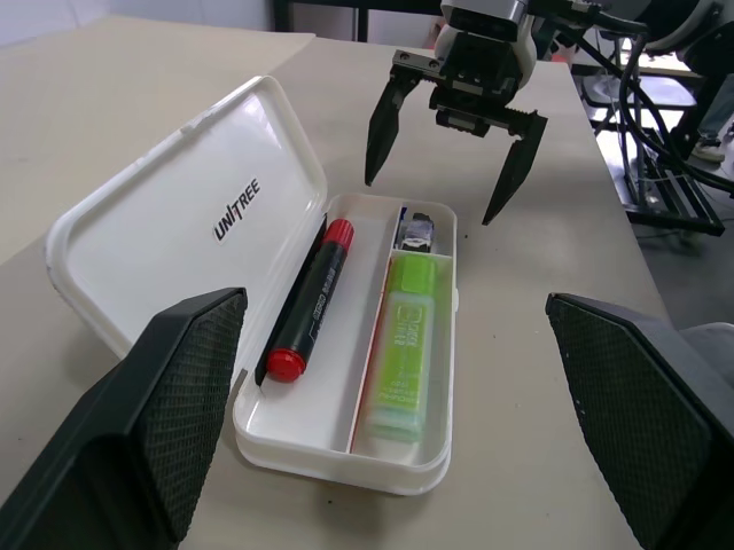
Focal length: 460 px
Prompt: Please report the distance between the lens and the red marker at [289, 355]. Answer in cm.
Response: Maybe 19.3 cm.

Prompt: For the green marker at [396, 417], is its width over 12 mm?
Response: Yes.

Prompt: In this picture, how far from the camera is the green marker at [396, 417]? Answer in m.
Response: It's roughly 0.174 m from the lens.

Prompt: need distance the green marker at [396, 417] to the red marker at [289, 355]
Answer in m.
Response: About 0.052 m apart.

